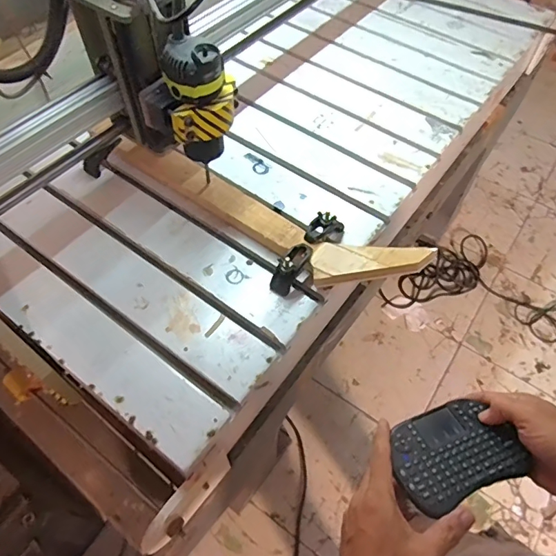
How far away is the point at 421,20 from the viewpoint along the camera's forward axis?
44.48 inches

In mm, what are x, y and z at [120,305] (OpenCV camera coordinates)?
(-237, 42, 687)

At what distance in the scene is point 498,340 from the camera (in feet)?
4.997

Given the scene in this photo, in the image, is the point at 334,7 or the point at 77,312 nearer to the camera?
the point at 77,312

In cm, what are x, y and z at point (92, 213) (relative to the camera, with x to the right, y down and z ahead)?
(-32.2, -11.2, 78.9)

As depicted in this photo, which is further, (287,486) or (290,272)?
(287,486)

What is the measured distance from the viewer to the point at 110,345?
25.65 inches

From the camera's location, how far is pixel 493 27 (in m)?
1.128

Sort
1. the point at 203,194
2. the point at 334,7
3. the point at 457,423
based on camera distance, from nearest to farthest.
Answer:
the point at 457,423 < the point at 203,194 < the point at 334,7

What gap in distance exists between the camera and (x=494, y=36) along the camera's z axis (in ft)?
3.632

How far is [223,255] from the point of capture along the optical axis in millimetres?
740

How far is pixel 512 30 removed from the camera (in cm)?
111.7

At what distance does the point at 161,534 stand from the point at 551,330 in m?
1.471

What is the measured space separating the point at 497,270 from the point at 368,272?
3.991 feet

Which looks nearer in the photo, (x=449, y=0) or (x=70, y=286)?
(x=70, y=286)

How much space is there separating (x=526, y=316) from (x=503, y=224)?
41.1 cm

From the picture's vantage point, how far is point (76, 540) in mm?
1157

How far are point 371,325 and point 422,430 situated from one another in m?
1.090

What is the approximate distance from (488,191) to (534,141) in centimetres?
41.6

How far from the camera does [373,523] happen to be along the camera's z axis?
39.6cm

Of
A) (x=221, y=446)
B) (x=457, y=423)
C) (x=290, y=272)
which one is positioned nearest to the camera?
(x=457, y=423)

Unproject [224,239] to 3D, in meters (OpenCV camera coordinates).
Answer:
(-0.090, -0.066, 0.765)

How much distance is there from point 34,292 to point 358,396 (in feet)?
3.337
